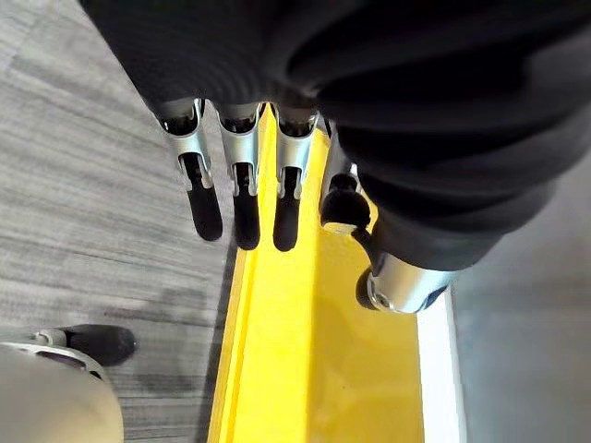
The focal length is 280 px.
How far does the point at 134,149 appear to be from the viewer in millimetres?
589

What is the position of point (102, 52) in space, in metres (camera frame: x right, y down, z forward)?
(-0.428, -0.385, 0.598)

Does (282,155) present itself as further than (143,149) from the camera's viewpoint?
No

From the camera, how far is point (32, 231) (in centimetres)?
47.9

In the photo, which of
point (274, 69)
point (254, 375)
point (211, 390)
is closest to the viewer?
point (274, 69)

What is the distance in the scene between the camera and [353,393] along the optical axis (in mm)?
497

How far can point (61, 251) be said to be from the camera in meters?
0.49

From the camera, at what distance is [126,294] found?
0.53 m

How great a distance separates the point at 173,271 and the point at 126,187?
19.4 centimetres

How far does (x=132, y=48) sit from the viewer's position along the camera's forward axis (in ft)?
0.20

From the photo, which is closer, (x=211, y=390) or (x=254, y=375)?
(x=254, y=375)

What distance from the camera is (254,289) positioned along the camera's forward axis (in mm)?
446

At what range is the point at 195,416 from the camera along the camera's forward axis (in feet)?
1.80

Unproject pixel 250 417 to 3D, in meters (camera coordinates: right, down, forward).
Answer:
(-0.072, 0.264, 0.397)

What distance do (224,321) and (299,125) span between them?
0.58 metres

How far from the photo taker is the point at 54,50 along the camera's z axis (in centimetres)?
55.1

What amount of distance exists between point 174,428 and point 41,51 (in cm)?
77.3

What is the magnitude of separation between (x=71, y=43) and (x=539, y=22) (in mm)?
816

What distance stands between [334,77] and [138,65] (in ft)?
0.16

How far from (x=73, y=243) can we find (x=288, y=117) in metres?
0.58

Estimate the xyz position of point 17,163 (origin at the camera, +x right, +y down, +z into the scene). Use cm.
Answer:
(-49.7, -11.9, 48.6)

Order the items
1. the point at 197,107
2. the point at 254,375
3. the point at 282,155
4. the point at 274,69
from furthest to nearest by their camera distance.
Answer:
1. the point at 254,375
2. the point at 282,155
3. the point at 197,107
4. the point at 274,69

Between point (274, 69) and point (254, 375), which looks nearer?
point (274, 69)
